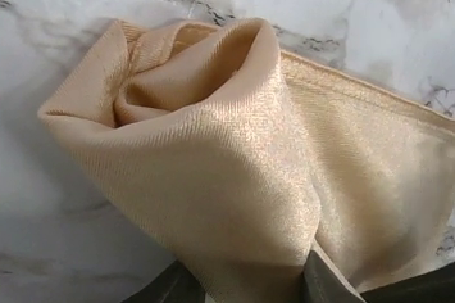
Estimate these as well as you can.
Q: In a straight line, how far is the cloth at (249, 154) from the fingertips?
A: Straight-line range from the fingertips to the cloth at (249, 154): 4.9 centimetres.
